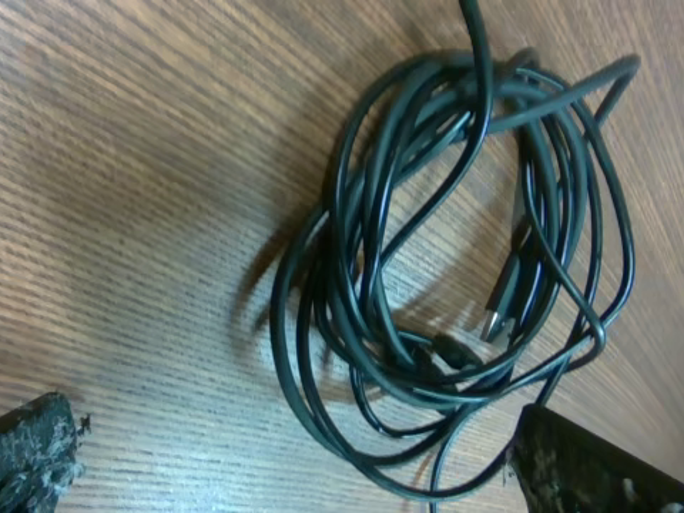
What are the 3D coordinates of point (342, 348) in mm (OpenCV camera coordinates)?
(0, 26, 130)

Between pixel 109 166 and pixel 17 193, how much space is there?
0.058 feet

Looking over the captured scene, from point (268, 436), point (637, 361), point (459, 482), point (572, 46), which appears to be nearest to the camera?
point (268, 436)

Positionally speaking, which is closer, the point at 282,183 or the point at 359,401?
the point at 282,183

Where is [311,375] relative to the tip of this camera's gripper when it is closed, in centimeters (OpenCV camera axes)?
(0.1, -0.1, 3.4)

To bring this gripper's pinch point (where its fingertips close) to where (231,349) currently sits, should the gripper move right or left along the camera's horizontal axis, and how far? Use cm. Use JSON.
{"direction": "left", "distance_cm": 2.1}

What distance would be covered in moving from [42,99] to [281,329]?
0.075 m

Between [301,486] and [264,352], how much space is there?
6.1cm

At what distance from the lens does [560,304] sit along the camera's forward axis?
230 mm

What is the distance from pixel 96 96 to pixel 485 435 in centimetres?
22.0

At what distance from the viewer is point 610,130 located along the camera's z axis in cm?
20.3

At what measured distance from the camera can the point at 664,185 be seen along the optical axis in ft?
0.831

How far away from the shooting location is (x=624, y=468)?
70mm

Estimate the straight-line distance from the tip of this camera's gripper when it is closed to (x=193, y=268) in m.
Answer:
0.044

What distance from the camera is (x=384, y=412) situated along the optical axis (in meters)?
0.175

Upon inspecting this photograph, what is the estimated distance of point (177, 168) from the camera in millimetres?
99

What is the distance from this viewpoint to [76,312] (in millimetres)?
96

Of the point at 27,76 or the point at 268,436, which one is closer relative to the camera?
the point at 27,76

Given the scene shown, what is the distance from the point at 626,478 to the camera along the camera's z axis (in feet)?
0.225

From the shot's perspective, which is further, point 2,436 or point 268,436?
point 268,436

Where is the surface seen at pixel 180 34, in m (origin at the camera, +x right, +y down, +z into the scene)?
(-0.033, -0.045, 0.091)

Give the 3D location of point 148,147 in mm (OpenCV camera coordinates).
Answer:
(-41, -23, 95)

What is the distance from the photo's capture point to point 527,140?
0.537ft

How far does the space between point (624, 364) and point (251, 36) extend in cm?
31.2

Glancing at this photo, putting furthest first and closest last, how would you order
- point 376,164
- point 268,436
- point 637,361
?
point 637,361 > point 268,436 > point 376,164

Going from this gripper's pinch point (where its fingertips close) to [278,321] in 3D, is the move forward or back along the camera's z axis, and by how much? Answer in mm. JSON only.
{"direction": "forward", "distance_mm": 26}

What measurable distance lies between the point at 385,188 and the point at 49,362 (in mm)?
87
